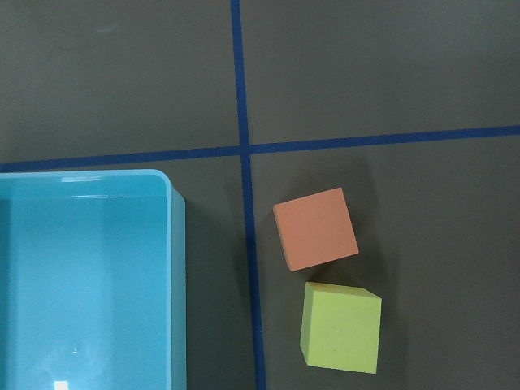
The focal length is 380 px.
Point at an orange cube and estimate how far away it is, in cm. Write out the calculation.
Pixel: (313, 223)
Edge pixels: (280, 238), (350, 220)
Span in pixels = √((350 - 280)² + (238 - 220)²) = 72 px
Actual span ≈ 6.5 cm
Distance = focal length × actual span / span in pixels = 380 × 6.5 / 72 = 34.3 cm
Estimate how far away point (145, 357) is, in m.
0.386
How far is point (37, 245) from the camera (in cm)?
39.5
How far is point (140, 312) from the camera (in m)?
0.390
